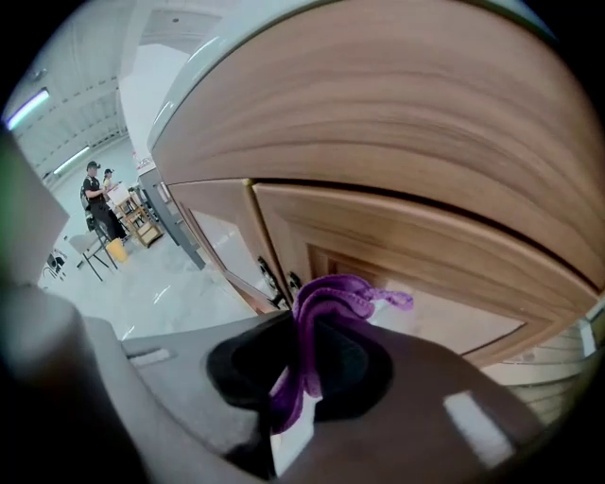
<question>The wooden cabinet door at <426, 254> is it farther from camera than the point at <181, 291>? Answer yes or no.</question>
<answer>No</answer>
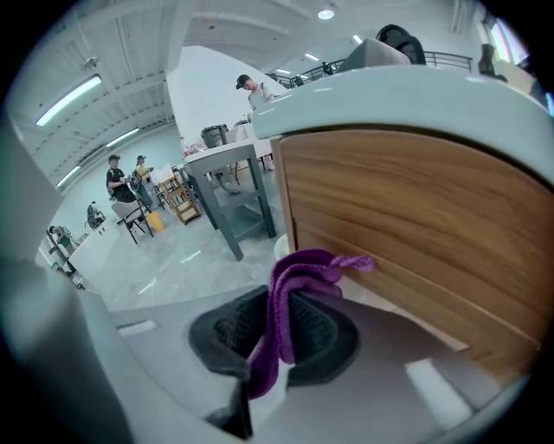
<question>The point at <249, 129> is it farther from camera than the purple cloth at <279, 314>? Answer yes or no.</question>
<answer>Yes</answer>
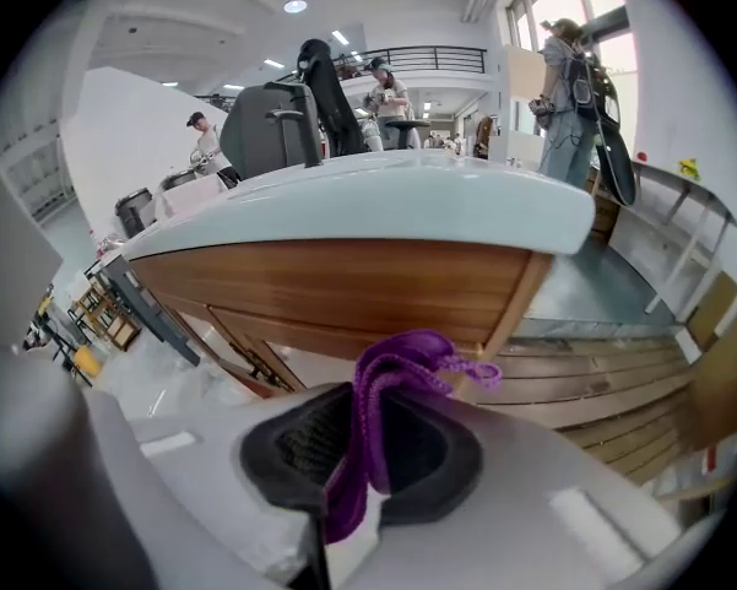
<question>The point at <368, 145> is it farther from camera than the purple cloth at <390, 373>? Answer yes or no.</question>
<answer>Yes</answer>
